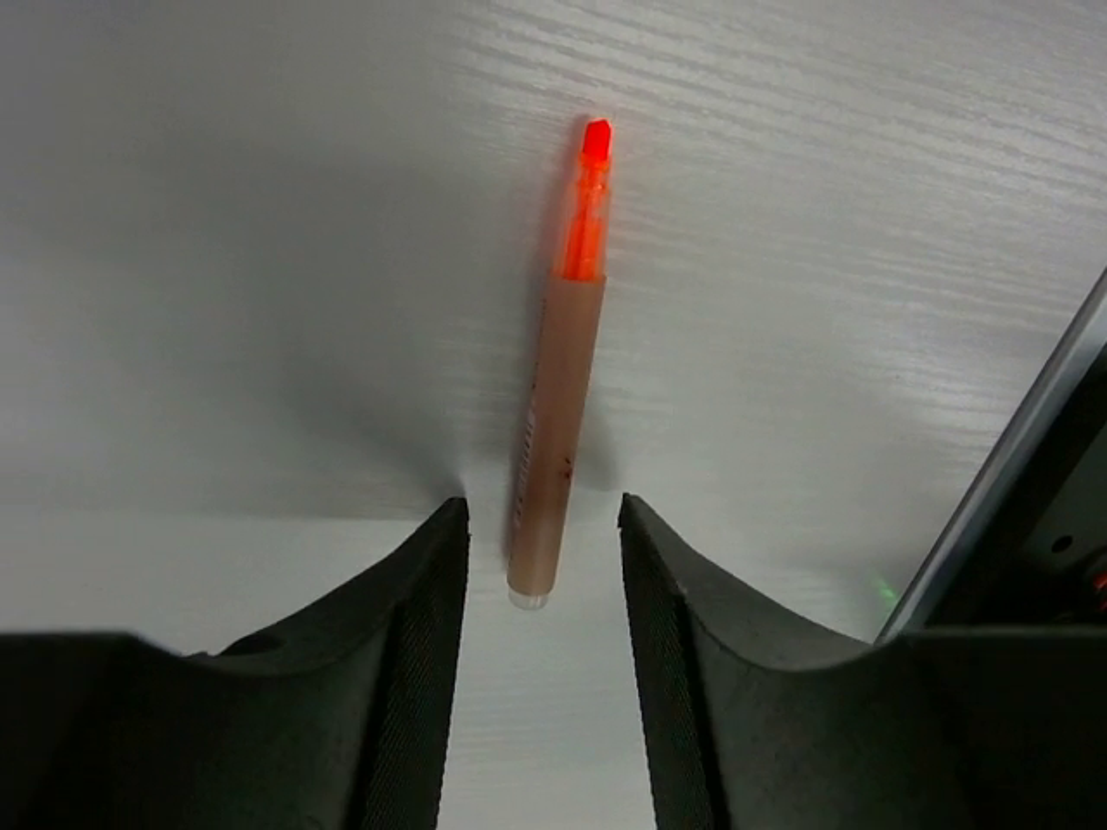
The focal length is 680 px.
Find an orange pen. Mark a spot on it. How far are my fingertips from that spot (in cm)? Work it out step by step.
Where the fingertips would meet: at (541, 511), depth ≈ 14.9 cm
Orange pen: at (575, 286), depth ≈ 12.3 cm
Ahead = object depth - fingertip depth = 12.3 - 14.9 = -2.6 cm
Right of the fingertips ≈ 0.6 cm
Down from the fingertips ≈ -4.4 cm
Total distance = √(ahead² + right² + down²) = √((-2.6)² + 0.6² + (-4.4)²) = 5.1 cm
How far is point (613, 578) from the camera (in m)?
0.172
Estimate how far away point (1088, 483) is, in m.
0.180
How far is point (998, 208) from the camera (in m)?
0.141
